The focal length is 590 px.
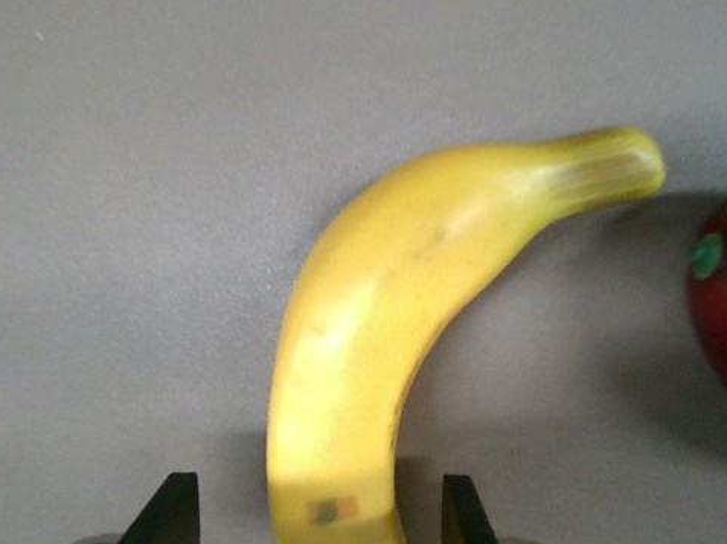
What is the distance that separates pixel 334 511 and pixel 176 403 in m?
0.072

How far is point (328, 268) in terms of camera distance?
137mm

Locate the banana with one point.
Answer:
(380, 322)

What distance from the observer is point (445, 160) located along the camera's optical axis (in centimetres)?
13.8

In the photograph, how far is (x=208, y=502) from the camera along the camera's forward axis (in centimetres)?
18.1

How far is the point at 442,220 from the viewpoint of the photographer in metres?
0.133

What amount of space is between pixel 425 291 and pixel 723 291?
2.34 inches

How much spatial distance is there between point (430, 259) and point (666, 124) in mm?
73

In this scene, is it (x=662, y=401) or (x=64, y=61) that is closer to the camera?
(x=662, y=401)

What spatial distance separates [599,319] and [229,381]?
4.23 inches

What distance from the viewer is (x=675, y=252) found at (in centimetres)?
15.1

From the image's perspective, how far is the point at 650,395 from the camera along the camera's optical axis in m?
0.154

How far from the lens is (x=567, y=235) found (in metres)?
0.157

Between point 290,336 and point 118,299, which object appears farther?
point 118,299

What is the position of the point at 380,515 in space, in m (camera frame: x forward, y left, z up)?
(0.136, -0.004, -0.057)

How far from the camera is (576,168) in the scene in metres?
0.132

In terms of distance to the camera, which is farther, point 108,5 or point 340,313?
point 108,5

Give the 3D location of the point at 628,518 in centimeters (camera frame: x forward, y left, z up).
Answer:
(15.7, -7.2, -6.7)
